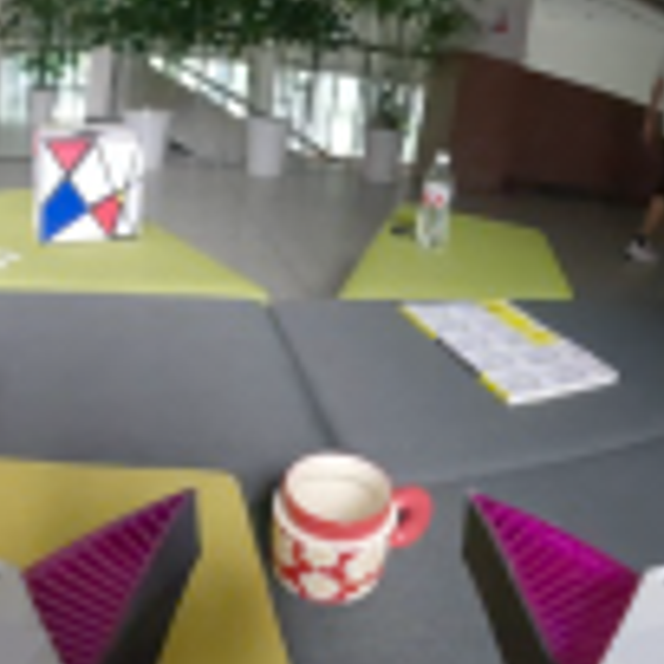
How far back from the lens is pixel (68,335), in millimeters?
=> roughly 731 mm
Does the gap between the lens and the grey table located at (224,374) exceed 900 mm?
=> no
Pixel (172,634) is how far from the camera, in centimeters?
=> roughly 32.5 cm
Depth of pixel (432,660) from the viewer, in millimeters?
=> roughly 361 mm
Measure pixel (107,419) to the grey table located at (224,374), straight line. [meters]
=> roughly 0.176 m
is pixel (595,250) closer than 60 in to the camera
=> no
